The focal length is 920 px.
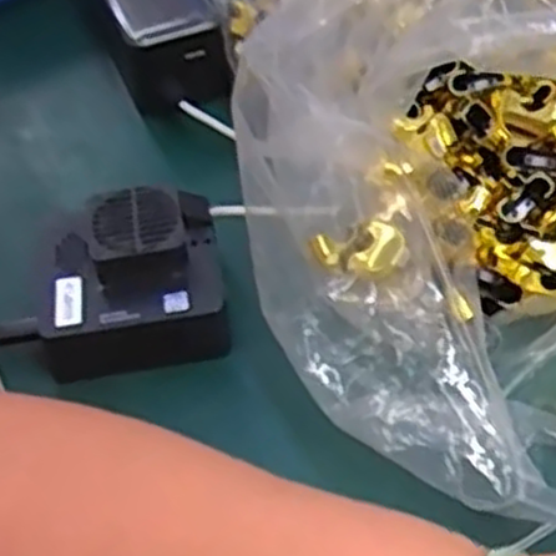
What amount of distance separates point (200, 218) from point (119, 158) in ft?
0.37

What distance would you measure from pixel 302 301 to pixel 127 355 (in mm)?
88

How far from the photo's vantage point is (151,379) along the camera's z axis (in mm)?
410

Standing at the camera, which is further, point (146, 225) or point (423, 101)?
point (423, 101)

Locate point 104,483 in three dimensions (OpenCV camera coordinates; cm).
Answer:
(-5.4, 6.3, 29.1)

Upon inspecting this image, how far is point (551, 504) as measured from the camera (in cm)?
31.4

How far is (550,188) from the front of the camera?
1.331ft

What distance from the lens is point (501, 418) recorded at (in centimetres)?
33.0

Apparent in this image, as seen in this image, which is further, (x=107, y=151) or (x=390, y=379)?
(x=107, y=151)

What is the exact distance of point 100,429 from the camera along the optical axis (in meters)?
0.31

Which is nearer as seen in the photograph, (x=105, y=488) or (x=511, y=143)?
(x=105, y=488)

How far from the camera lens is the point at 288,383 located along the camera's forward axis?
1.384 ft

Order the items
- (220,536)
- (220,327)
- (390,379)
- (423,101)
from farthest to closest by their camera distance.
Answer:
1. (423,101)
2. (220,327)
3. (390,379)
4. (220,536)

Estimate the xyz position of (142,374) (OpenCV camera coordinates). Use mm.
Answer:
(-59, 42, 408)

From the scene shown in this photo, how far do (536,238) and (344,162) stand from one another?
9.1 centimetres

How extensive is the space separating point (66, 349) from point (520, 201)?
0.677 ft

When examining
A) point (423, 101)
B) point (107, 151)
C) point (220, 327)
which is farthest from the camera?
point (107, 151)

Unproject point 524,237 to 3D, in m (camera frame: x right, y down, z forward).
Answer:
(0.108, -0.018, 0.403)

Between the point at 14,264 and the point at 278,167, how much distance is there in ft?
0.46

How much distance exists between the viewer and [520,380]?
37.0 centimetres

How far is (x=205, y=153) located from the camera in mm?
524

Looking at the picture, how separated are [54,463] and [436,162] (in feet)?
0.70

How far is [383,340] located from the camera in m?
0.35
